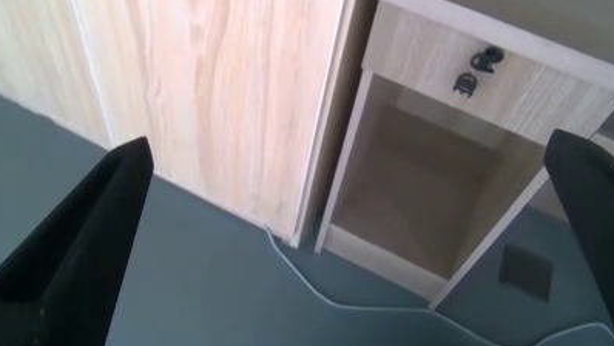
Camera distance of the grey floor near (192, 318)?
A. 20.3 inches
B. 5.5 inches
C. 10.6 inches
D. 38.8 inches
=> D
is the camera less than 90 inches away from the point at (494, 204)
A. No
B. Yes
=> B
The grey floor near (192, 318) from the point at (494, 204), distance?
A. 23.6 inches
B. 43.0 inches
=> A
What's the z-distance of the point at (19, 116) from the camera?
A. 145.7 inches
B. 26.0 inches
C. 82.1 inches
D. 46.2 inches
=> D
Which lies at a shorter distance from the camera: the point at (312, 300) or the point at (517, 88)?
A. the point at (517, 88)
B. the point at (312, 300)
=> A
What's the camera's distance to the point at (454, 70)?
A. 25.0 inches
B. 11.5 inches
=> A
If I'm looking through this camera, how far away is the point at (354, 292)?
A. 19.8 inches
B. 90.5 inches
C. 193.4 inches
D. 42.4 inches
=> D
